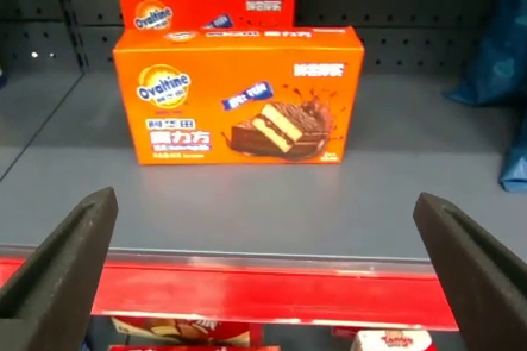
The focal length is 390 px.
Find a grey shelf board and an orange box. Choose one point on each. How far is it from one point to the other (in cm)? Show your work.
Grey shelf board: pixel (309, 212), depth: about 28.1 cm
Orange box: pixel (238, 95), depth: about 28.0 cm
Difference in the image plane: about 9.8 cm
Depth difference = 28.1 - 28.0 = 0.1 cm
Straight-line distance = sqrt(difference in the image plane^2 + depth difference^2) = sqrt(9.8^2 + 0.1^2) = 9.8 cm
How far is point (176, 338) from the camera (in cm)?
60.9
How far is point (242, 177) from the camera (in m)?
0.310
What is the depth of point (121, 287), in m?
0.265
